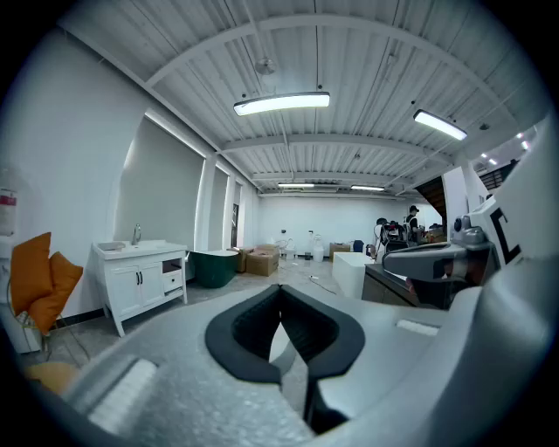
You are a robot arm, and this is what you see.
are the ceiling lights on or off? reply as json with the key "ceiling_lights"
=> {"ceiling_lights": "on"}
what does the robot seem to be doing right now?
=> it doesn't seem to be handling anything, just facing out across a big room with its gripper empty.
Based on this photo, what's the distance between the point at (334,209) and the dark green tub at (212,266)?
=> 4.45 meters
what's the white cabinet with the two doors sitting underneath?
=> a sink with a faucet
